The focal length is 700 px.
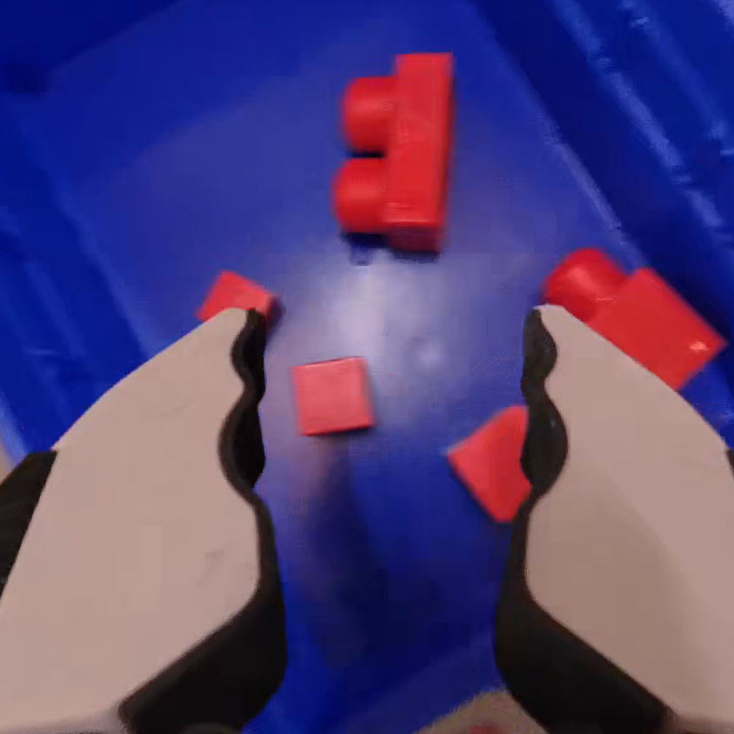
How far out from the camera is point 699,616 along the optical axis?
68mm

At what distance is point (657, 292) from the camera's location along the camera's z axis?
0.772 feet

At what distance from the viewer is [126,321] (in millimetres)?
277

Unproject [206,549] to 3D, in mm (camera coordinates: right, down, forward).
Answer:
(-17, 20, 77)

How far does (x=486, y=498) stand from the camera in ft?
0.76

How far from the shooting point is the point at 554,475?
0.303 feet

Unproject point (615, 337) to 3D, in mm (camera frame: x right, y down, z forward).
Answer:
(85, -10, 235)

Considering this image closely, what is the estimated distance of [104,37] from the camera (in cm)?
29.0

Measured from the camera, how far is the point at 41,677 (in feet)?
0.21

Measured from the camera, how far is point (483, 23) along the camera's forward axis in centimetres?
28.2

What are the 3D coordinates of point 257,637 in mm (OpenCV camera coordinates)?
(-11, 27, 71)

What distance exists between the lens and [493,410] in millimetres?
266
